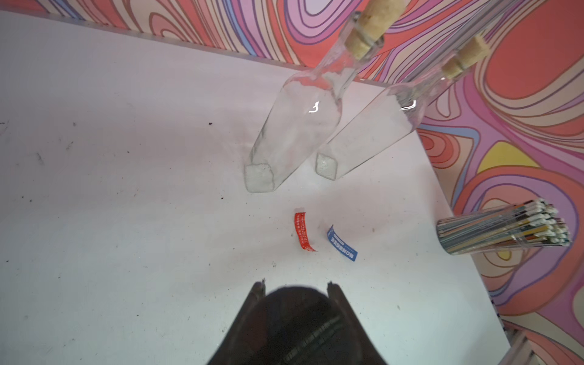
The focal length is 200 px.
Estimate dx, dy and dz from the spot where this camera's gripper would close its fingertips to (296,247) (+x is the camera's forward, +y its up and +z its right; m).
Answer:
(0.244, -0.056, 0.006)

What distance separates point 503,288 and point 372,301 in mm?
472

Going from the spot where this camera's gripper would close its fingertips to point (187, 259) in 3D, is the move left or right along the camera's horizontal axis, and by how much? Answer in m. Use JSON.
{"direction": "left", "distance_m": 0.139}

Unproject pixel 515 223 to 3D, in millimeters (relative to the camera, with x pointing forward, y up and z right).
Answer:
(387, -79, 421)

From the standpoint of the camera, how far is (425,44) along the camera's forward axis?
597 millimetres

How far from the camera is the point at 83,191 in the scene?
0.814 ft

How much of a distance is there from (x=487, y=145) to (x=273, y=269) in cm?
64.9

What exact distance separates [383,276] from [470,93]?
560 millimetres

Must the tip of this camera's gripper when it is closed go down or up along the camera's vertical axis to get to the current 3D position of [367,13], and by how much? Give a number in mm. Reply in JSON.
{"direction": "up", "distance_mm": 148}

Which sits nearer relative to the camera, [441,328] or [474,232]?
[441,328]

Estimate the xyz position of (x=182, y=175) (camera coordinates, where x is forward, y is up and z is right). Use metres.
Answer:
(0.303, 0.006, -0.164)

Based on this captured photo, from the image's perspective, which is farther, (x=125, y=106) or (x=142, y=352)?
(x=125, y=106)

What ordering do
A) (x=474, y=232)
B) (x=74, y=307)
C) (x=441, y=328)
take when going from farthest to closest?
(x=474, y=232) > (x=441, y=328) > (x=74, y=307)

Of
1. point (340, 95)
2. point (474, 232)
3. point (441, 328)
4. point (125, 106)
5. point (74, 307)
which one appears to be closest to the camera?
point (340, 95)

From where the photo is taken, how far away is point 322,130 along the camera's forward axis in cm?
20.2

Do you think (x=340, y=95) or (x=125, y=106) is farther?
(x=125, y=106)

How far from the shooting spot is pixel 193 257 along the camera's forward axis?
27.3 centimetres

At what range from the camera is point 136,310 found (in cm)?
23.1

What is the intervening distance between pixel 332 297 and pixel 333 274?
287mm

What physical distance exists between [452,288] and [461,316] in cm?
5.3

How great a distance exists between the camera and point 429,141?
0.688 m

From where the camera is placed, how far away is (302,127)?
0.652 ft

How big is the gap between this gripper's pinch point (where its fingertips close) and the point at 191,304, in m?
0.225

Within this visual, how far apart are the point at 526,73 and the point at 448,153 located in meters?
0.234

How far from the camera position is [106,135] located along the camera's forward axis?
0.279 m

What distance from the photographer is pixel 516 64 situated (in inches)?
19.74

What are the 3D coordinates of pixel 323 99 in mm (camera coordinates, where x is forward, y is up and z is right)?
(178, 64, 26)
